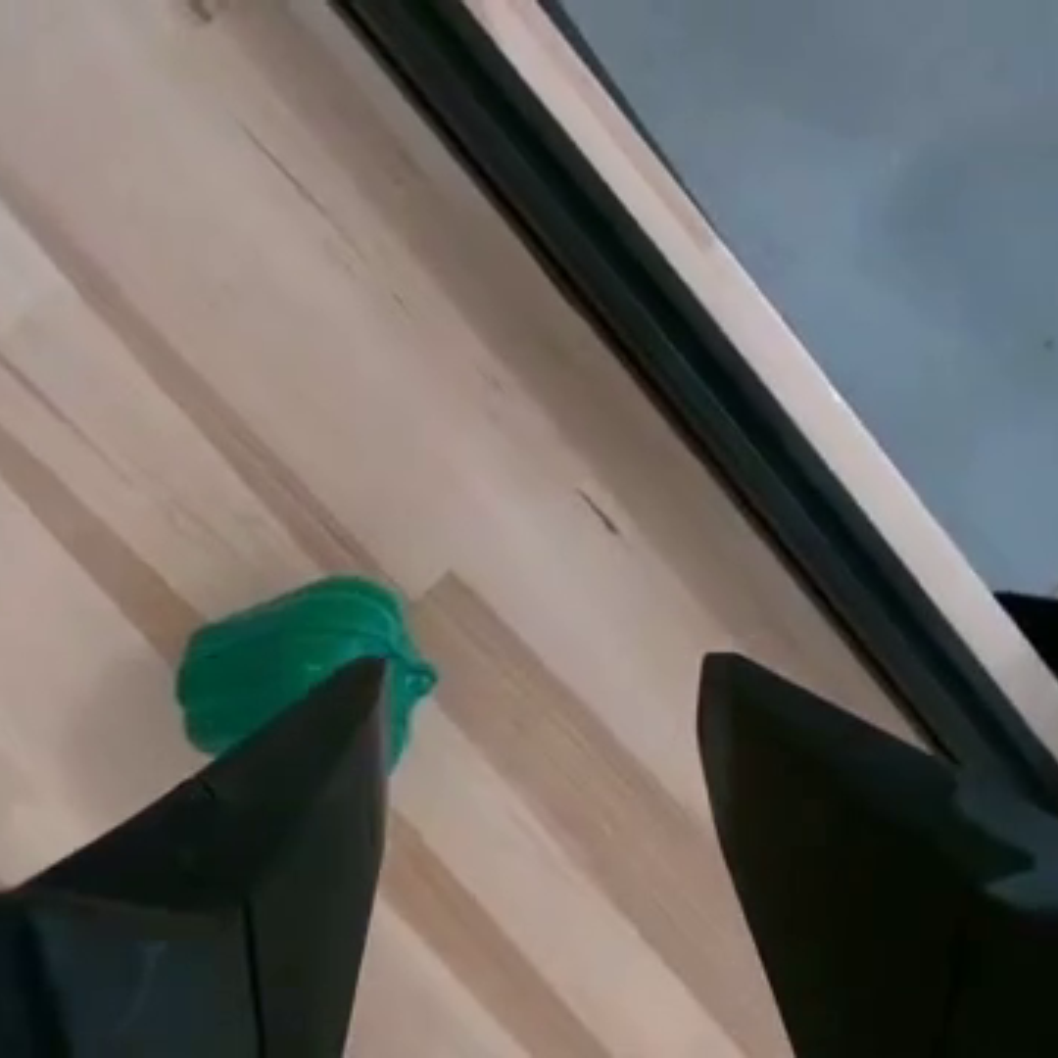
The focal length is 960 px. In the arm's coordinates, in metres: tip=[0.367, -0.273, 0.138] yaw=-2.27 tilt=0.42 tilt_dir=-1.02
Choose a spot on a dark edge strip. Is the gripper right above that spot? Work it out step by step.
Dark edge strip: pixel (433, 48)
Where the gripper would land: (435, 622)
Gap right in the picture ≈ -0.004 m
Gap up in the picture ≈ 0.144 m
Picture right, in the arm's axes = (cos(yaw), sin(yaw)) = (cos(-2.27), sin(-2.27)) = (-0.644, -0.765)
Picture up, in the arm's axes = (-sin(yaw), cos(yaw)) = (0.765, -0.644)
Move = gap right × picture right + gap up × picture up = -0.004 × (-0.644, -0.765) + 0.144 × (0.765, -0.644) = (0.113, -0.090) m
Target = tip + move = (0.367, -0.273) + (0.113, -0.090) = (0.480, -0.363) m
Distance to move = √(0.113² + (-0.090)²) = 0.144 m
Lined up (within 0.02 m)? 0.144 ≥ 0.02, so no
